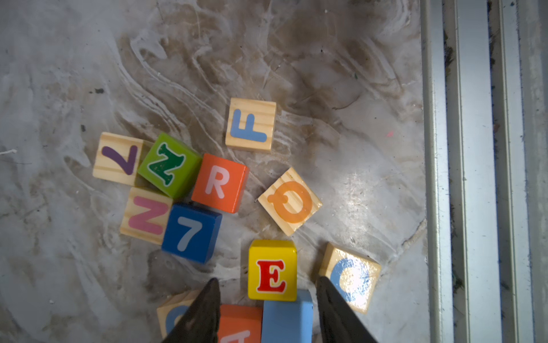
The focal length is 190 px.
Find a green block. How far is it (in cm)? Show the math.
Pixel: (170, 166)
Endpoints: (158, 187), (186, 145)
Span in the image = sqrt((186 - 158)^2 + (187 - 145)^2) = 50 px
True span: about 3.0 cm
Depth = focal length * true span / span in the image = 190 * 3.0 / 50 = 11.4 cm
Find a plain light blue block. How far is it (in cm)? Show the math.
Pixel: (288, 317)
Endpoints: (263, 316), (312, 316)
Span in the image = 312 - 263 = 49 px
True span: about 3.0 cm
Depth = focal length * true span / span in the image = 190 * 3.0 / 49 = 11.6 cm
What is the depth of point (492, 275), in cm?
12.7
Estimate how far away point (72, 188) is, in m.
0.14
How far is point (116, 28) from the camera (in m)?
0.15
